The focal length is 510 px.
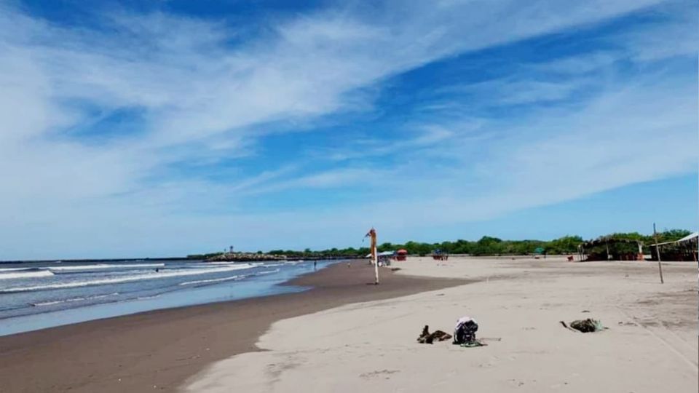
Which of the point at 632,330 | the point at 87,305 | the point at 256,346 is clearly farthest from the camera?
the point at 87,305

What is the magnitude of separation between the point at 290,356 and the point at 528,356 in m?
4.23

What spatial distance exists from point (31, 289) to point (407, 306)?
33.1 m

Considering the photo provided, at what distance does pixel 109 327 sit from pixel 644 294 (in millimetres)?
16133

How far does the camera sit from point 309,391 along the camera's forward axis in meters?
6.91

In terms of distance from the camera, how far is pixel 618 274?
26.7 m

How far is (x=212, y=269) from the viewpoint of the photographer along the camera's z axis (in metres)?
79.1

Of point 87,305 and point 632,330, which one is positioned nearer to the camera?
point 632,330

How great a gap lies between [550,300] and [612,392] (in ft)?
29.3

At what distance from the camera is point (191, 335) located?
44.9ft

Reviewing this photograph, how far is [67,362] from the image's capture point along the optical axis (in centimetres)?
1107

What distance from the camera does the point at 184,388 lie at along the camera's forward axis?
25.8 ft

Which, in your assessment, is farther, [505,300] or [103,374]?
[505,300]

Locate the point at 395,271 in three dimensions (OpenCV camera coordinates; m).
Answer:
(4.34, 7.08, 48.19)

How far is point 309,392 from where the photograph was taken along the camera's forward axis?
6848 mm

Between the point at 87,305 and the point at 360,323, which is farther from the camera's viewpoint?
the point at 87,305

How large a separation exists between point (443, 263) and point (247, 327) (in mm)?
50562

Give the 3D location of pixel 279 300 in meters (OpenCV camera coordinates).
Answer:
(-3.14, 4.71, 23.14)

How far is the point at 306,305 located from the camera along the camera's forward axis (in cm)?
2036

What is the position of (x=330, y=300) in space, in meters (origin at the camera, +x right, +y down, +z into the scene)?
(-0.81, 4.37, 21.48)

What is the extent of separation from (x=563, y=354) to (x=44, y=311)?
22880 millimetres

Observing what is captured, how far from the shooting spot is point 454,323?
11.2 metres

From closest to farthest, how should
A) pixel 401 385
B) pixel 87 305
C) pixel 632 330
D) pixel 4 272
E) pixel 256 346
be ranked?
pixel 401 385 < pixel 632 330 < pixel 256 346 < pixel 87 305 < pixel 4 272
